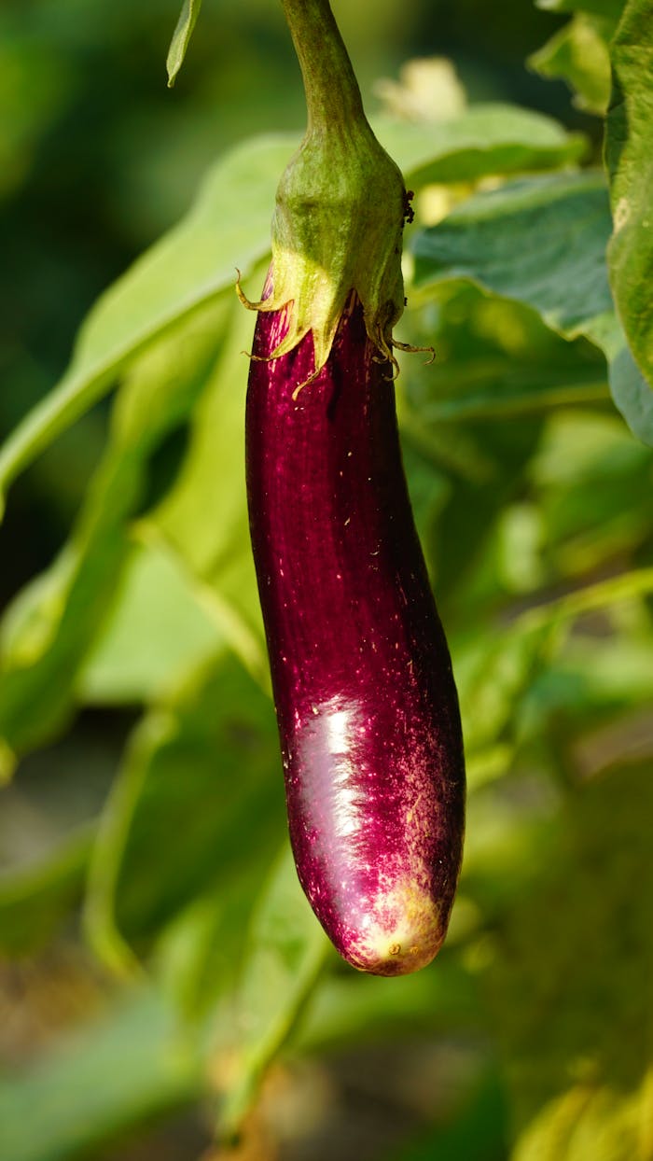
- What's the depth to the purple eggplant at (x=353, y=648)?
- ~53.2 centimeters
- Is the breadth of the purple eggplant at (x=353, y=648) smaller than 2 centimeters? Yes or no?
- No
